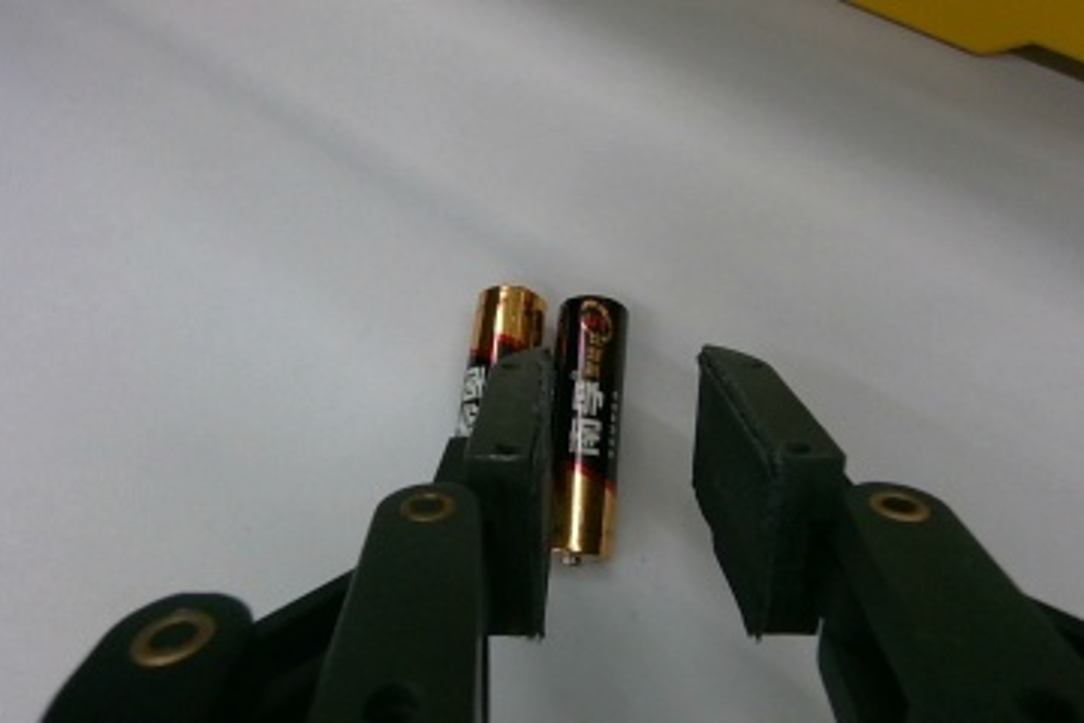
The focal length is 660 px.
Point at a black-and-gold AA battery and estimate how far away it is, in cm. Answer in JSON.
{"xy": [591, 314], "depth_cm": 12.6}
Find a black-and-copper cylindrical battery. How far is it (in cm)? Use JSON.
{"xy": [507, 311], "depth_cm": 12.8}
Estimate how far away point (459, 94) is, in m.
0.163
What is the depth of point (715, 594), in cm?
11.7
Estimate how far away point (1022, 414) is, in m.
0.127
